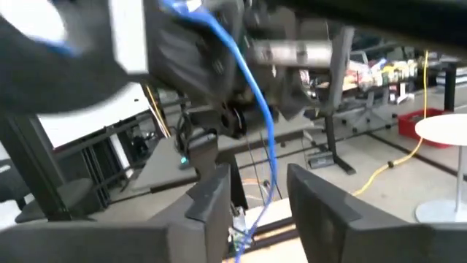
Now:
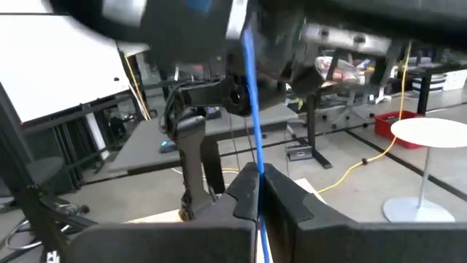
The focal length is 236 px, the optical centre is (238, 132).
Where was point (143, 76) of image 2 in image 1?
[161, 94]
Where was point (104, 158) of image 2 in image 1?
[129, 176]
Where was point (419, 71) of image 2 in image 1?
[441, 66]
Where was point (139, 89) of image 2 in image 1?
[157, 108]
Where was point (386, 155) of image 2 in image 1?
[414, 156]
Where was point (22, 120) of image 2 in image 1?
[55, 146]
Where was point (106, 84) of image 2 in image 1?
[127, 106]
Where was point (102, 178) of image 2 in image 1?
[127, 196]
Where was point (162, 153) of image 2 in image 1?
[182, 169]
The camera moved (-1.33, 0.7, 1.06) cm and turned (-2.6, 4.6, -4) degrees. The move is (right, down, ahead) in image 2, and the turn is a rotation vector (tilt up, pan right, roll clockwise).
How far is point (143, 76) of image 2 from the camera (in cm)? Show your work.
Same point in image 1: (161, 94)
Lens distortion: small
Without the rotation = (161, 94) rotated by (2.6, -4.6, 4) degrees = (142, 75)
Shift in x = 142 - 143 = -1 px, too small to triangulate
Depth by eye ≈ 321.6 cm
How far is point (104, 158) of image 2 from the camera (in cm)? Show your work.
Same point in image 1: (129, 176)
Lens distortion: small
Without the rotation = (129, 176) rotated by (2.6, -4.6, 4) degrees = (103, 158)
Shift in x = 103 - 104 = -1 px, too small to triangulate
Depth by eye ≈ 294.0 cm
